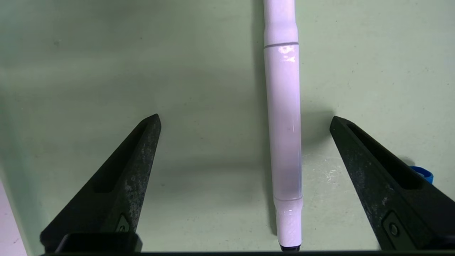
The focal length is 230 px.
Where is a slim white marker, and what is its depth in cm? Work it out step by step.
Pixel: (286, 124)
Edges: (268, 125), (300, 124)
Size in pixels = sqrt((300 - 268)**2 + (125 - 124)**2) = 32 px
True size ~ 1.7 cm
Distance = focal length * true size / size in pixels = 230 * 1.7 / 32 = 12.2 cm
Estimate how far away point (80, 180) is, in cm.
13.8
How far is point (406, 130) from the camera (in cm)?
13.4
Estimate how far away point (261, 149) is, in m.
0.135
